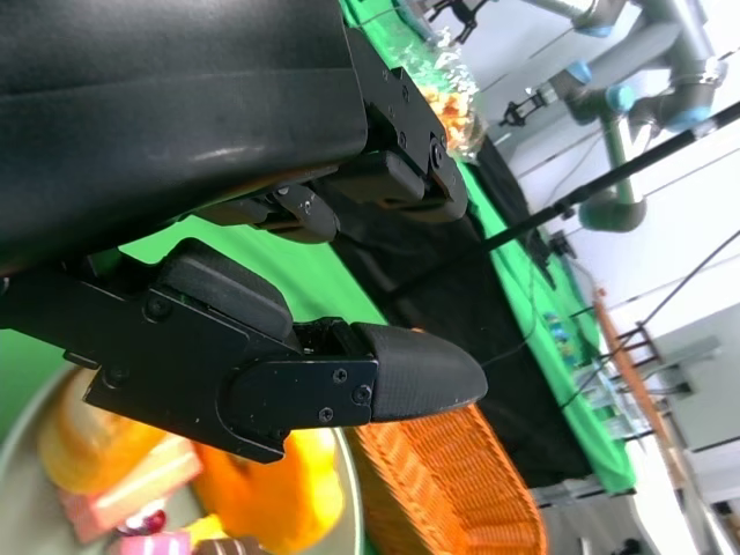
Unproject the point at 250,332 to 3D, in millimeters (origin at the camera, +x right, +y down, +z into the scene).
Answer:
(-21, 9, 75)

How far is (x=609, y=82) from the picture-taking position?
1.353 metres

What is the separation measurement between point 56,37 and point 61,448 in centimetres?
19.9

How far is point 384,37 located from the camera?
85.6 centimetres

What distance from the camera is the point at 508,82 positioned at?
5.331 ft

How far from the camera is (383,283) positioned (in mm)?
1000

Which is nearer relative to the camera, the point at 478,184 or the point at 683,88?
the point at 478,184

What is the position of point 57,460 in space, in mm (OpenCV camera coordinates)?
(-135, 77, 189)

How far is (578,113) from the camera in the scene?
130.7 centimetres

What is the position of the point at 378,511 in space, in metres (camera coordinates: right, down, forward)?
(0.000, 0.197, 0.385)

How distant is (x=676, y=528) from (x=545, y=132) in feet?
4.279

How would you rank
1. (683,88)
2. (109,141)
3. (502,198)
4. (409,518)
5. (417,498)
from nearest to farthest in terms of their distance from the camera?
(109,141), (409,518), (417,498), (502,198), (683,88)

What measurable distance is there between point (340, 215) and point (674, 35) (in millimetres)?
1173

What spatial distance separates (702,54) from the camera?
1.317 meters

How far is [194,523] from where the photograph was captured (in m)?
0.280

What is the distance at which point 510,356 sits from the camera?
38.36 inches

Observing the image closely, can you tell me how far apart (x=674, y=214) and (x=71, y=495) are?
1981 millimetres

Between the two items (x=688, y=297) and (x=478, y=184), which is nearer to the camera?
(x=478, y=184)

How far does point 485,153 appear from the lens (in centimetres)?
121.9

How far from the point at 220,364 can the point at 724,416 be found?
4.944 ft

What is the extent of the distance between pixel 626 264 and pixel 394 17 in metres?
1.412

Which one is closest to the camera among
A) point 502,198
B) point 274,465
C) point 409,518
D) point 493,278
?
point 274,465

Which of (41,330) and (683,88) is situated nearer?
(41,330)
